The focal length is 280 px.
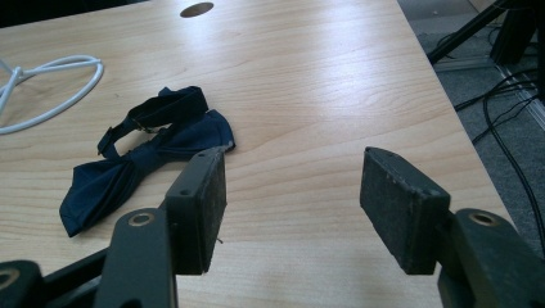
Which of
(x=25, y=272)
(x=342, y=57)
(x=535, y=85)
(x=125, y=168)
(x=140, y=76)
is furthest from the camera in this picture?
(x=535, y=85)

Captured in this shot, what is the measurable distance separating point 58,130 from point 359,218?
0.877 feet

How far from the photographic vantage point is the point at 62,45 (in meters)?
0.400

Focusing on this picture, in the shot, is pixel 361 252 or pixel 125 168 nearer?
pixel 361 252

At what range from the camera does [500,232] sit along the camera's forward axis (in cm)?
6.1

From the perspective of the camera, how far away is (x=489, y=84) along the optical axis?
3.698 ft

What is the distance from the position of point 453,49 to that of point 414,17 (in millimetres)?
568

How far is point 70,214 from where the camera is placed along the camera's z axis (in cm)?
16.4

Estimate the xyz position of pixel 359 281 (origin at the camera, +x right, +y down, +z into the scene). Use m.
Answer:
(0.038, 0.056, 0.122)

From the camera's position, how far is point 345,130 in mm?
183

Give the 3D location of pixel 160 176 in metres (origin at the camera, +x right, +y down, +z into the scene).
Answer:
(-0.075, 0.015, 0.187)

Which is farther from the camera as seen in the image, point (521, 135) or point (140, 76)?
point (521, 135)

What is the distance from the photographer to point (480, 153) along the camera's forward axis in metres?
0.934

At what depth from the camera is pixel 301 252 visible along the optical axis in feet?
0.445

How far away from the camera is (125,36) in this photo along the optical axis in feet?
1.227

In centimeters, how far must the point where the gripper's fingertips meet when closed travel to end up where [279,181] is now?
5.5

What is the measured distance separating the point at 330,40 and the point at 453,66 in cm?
124.5

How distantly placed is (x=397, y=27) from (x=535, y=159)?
0.957 meters

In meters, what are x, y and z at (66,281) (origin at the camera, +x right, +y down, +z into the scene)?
(-0.045, 0.028, 0.061)

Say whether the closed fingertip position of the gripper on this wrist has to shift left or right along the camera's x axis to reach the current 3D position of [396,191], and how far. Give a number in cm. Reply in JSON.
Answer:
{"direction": "right", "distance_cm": 2.5}

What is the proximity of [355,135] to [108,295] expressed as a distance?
6.23 inches

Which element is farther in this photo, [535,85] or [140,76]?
[535,85]

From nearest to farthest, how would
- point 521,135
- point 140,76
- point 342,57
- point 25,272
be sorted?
1. point 25,272
2. point 342,57
3. point 140,76
4. point 521,135

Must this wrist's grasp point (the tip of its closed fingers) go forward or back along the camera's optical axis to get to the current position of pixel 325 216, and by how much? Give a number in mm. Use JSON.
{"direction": "forward", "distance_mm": 33}

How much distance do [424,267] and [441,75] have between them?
140.6 centimetres

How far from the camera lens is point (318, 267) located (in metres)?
0.130

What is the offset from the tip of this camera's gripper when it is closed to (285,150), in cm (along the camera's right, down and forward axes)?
(0.0, -0.8, 6.9)
